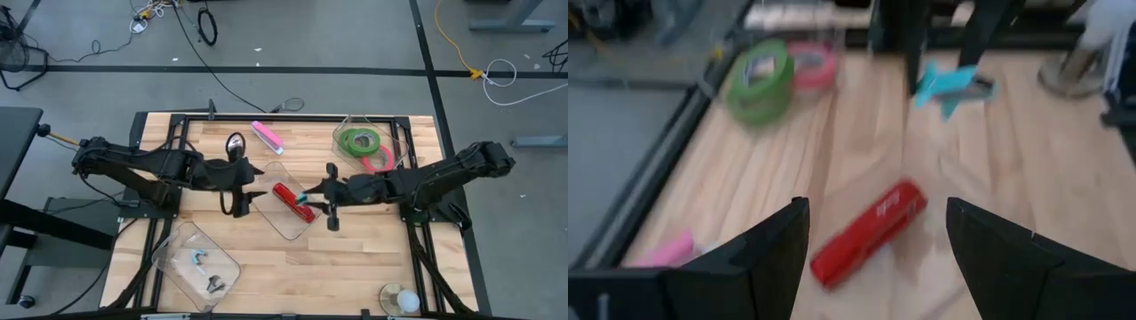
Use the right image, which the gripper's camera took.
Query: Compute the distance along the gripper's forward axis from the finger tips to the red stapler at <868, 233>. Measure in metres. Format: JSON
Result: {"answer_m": 0.195}
